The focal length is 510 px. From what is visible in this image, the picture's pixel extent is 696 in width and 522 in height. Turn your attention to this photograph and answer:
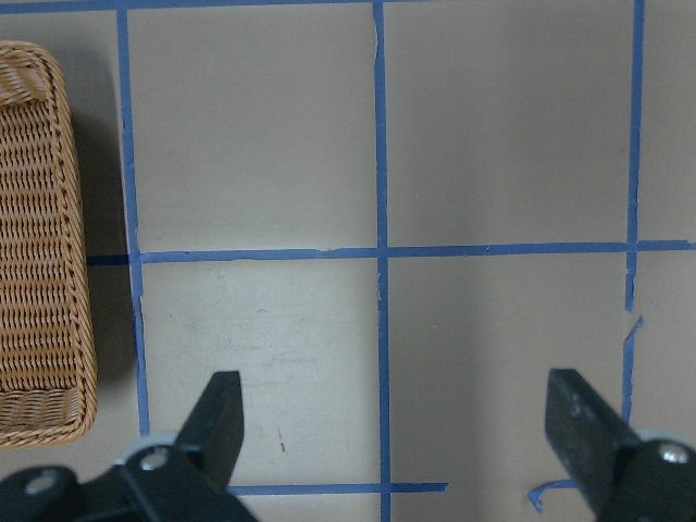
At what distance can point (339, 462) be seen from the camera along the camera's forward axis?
506 mm

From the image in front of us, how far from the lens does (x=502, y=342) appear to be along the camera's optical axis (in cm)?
49.5

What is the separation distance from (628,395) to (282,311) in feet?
1.15

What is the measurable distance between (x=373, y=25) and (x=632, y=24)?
9.41 inches

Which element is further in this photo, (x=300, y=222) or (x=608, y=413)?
(x=300, y=222)

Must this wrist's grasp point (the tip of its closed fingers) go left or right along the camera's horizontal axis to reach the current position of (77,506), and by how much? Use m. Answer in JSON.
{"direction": "left", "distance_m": 0.063}

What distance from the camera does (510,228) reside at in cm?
48.5

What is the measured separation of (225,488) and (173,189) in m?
0.41

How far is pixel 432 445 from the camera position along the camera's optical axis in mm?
504

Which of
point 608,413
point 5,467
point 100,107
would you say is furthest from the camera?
point 5,467

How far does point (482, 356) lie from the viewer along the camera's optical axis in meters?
0.50

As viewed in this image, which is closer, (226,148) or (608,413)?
(608,413)

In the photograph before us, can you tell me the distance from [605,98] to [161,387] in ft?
1.66

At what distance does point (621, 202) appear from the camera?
48.2 cm

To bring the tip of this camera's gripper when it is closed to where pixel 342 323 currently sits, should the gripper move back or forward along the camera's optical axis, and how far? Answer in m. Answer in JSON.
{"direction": "forward", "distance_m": 0.335}

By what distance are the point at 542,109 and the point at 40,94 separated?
17.95 inches

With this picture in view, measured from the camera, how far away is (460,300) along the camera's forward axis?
491mm

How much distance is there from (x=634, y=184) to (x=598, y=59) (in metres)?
0.12

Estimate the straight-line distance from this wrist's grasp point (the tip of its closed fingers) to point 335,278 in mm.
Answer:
333

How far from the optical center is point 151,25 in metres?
0.47

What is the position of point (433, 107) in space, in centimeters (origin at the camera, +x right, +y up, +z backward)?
(7.2, 14.2, -47.5)

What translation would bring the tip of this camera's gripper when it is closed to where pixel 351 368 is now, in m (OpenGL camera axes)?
(-0.016, -0.068, -0.338)

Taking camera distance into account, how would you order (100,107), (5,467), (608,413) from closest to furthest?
(608,413) < (100,107) < (5,467)

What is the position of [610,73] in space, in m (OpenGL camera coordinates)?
(0.236, 0.173, -0.471)

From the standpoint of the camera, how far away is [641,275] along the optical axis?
19.23 inches

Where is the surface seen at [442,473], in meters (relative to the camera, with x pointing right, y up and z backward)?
(0.085, -0.214, -0.507)

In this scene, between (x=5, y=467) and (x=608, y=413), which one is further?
(x=5, y=467)
